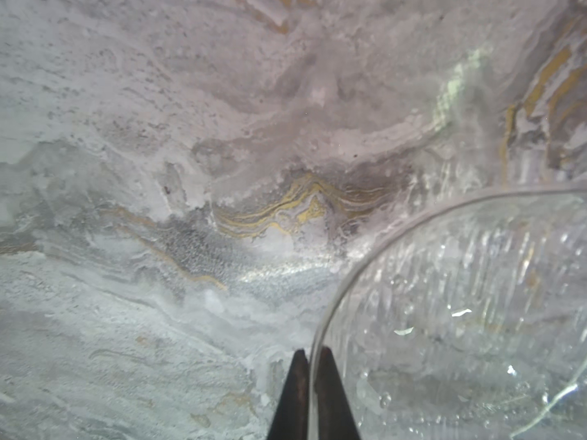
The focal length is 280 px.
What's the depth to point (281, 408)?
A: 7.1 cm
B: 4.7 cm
A
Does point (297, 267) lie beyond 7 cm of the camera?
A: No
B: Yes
B
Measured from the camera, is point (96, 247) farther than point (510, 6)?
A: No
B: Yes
B
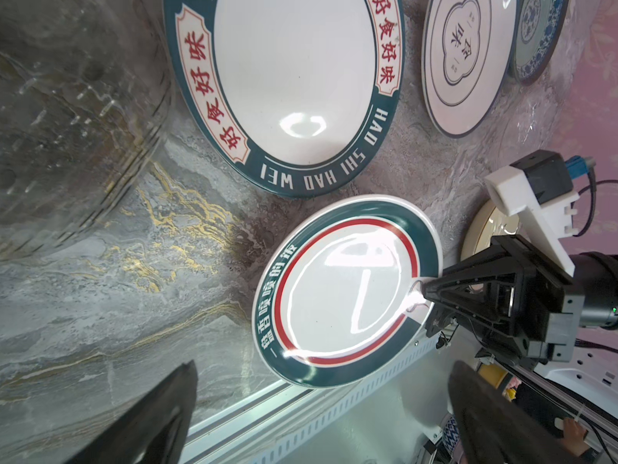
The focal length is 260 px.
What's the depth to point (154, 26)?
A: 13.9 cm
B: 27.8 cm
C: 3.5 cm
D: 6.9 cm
A
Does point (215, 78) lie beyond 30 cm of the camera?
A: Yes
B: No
B
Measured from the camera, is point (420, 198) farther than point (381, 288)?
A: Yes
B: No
A
